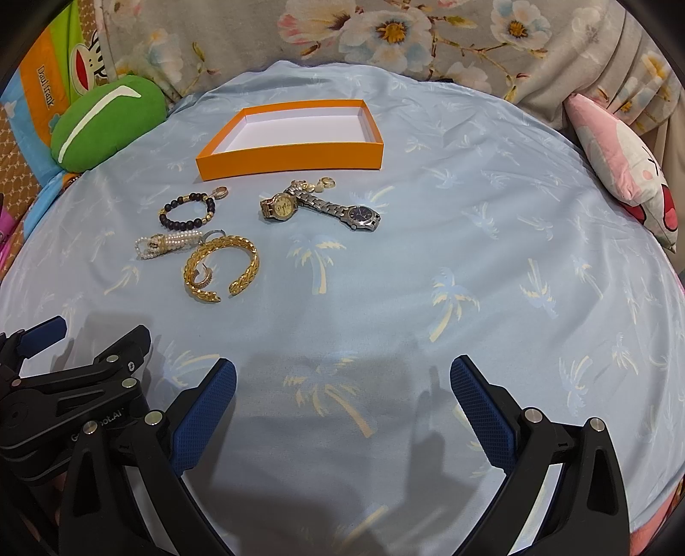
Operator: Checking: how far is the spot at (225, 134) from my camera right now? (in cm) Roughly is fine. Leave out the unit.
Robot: 31
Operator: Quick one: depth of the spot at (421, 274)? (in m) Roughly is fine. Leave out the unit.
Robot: 0.18
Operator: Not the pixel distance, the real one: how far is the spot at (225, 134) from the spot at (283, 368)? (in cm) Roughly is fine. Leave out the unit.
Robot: 34
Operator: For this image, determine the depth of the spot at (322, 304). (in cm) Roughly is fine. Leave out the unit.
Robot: 16
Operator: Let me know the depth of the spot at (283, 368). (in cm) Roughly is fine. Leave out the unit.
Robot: 14
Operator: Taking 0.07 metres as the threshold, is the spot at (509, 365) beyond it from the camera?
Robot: yes
